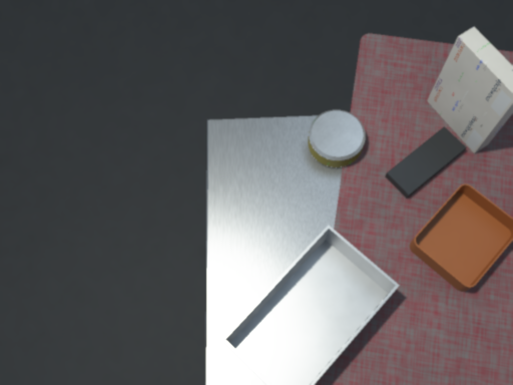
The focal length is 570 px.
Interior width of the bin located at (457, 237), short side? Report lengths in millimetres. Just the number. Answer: 97
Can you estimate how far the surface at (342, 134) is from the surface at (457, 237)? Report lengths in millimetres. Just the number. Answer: 223
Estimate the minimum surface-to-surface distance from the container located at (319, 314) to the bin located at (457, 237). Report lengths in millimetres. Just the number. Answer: 68
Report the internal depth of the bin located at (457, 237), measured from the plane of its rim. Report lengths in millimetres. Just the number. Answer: 30
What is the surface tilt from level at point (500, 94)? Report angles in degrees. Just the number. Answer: 90
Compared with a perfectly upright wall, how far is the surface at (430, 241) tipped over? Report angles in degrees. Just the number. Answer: 90
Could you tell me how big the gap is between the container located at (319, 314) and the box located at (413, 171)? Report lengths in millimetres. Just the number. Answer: 127
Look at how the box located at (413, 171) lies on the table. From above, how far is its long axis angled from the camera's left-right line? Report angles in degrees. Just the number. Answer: 39
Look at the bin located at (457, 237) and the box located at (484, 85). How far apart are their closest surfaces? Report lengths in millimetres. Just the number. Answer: 68
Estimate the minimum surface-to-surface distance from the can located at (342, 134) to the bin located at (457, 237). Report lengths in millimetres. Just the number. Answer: 141
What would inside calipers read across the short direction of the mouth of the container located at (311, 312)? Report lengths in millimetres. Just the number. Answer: 115
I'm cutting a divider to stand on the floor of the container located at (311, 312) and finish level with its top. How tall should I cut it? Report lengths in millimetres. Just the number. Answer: 56
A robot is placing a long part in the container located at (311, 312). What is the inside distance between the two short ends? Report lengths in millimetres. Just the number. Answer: 202
